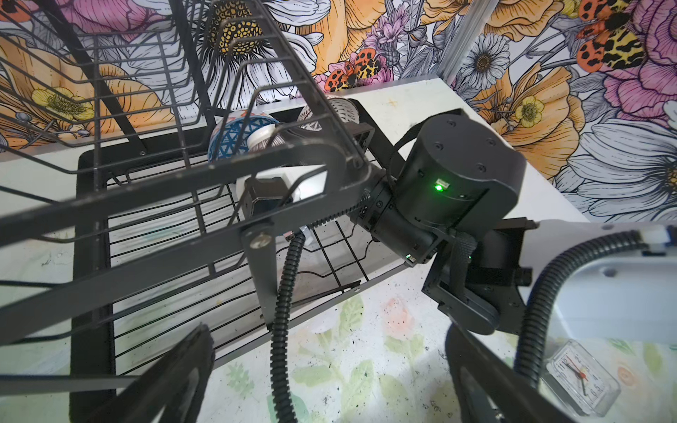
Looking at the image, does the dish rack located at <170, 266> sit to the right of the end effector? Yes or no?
no
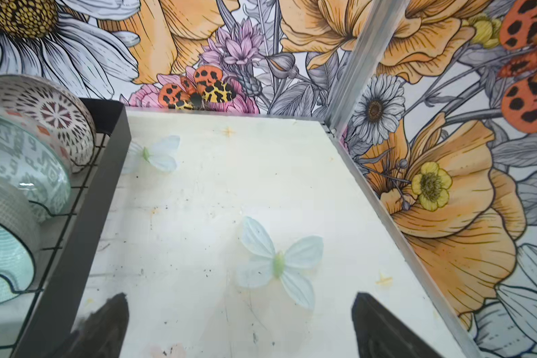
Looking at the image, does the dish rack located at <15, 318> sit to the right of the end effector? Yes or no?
no
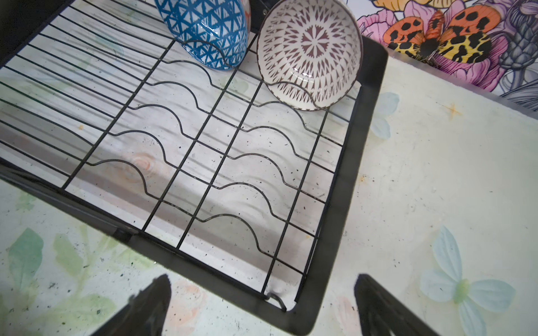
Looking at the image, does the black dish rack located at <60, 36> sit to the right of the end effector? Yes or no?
no
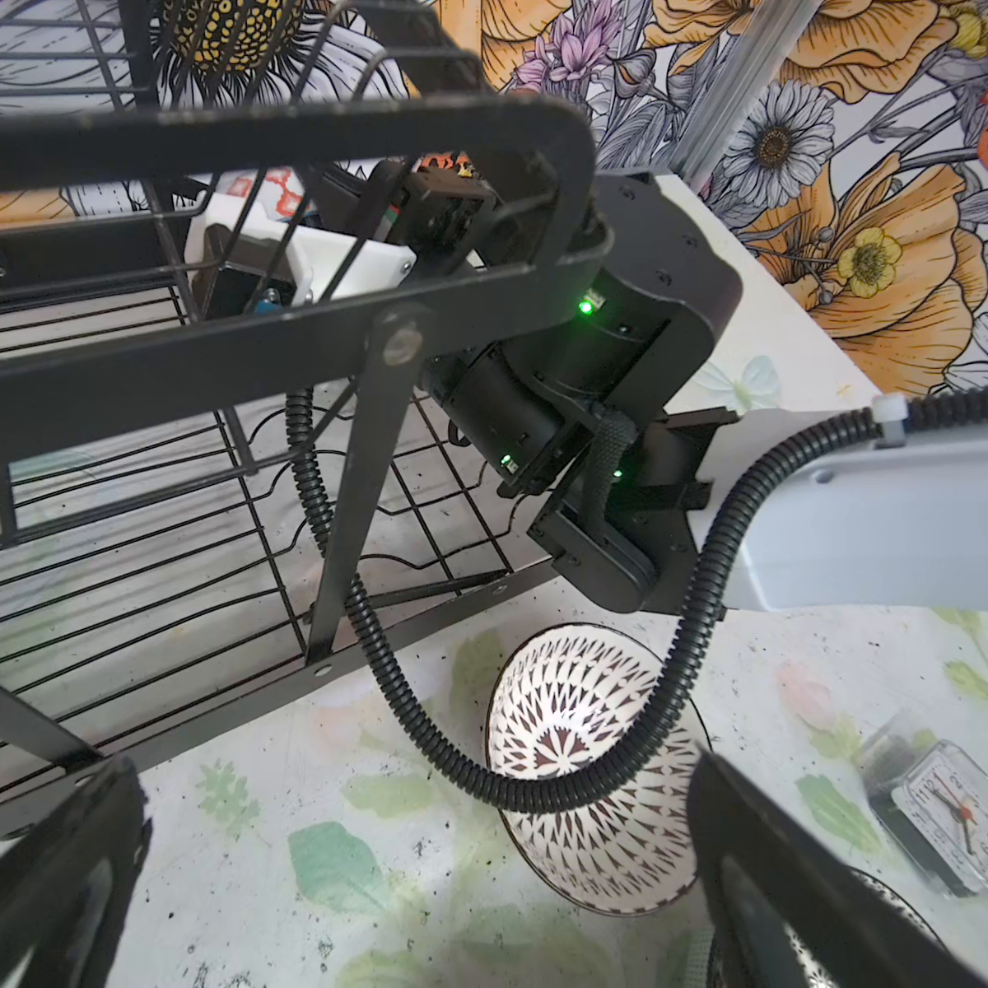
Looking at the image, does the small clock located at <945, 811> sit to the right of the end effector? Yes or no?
yes
